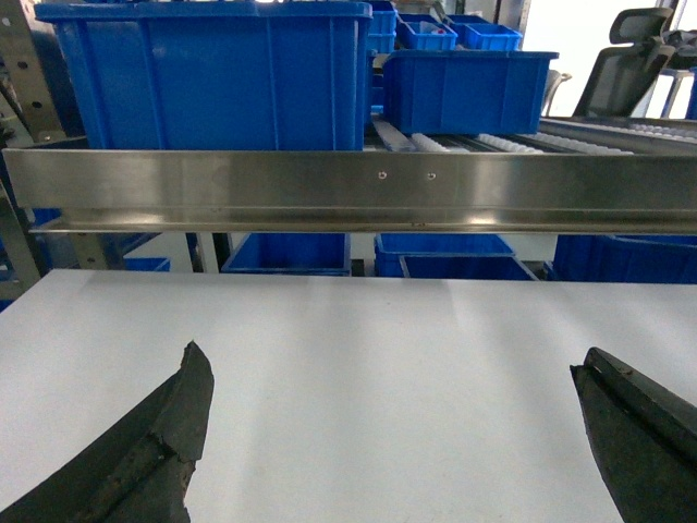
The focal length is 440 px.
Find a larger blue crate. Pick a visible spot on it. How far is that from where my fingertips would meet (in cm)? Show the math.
Where the fingertips would meet: at (396, 370), depth ≈ 10.0 cm
Larger blue crate: at (208, 71), depth ≈ 47.8 cm
Forward = object depth − fingertip depth = 47.8 − 10.0 = 37.8 cm
Right of the fingertips ≈ -17.4 cm
Down from the fingertips ≈ -24.3 cm
Straight-line distance = √(forward² + right² + down²) = √(37.8² + (-17.4)² + (-24.3)²) = 48.2 cm
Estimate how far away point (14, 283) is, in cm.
71.5
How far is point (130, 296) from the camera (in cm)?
57.3
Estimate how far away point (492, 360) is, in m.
0.482
